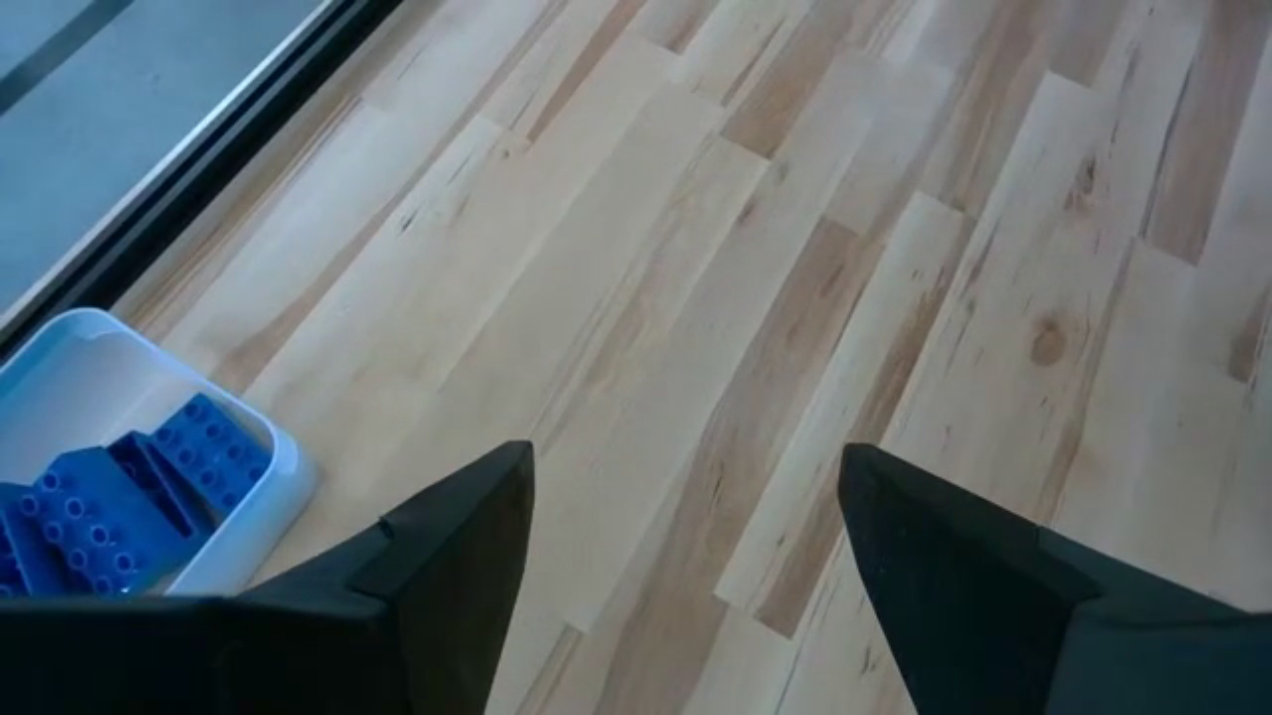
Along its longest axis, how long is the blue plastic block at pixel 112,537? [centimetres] 6.7
